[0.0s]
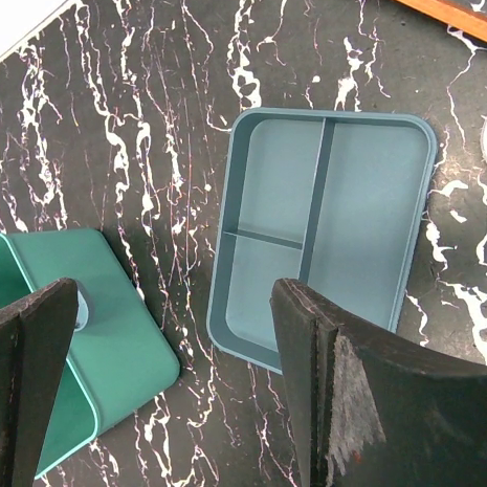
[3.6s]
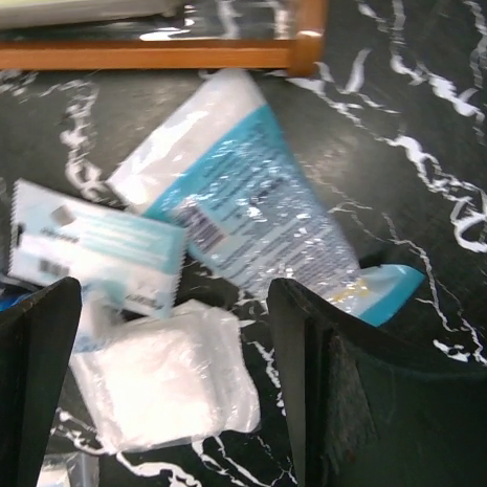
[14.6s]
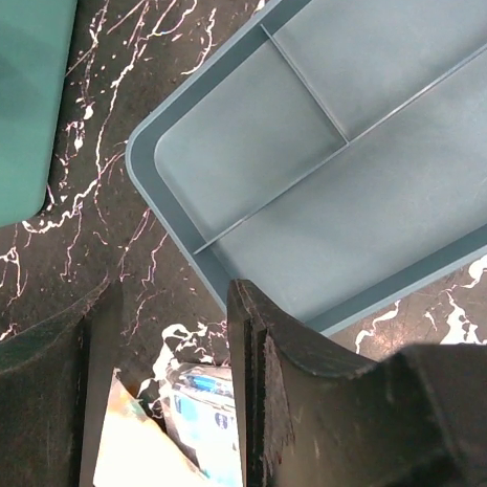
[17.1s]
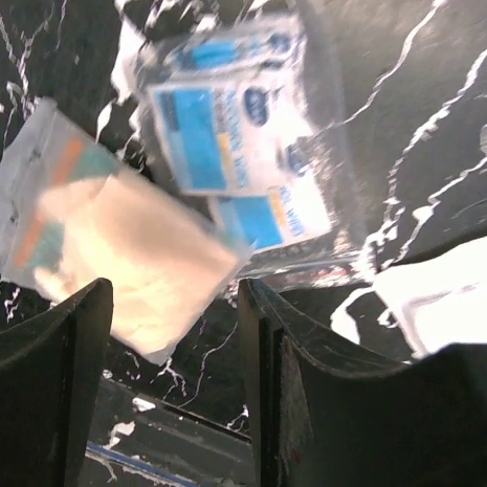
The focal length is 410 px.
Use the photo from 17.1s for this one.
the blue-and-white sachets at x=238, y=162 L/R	right
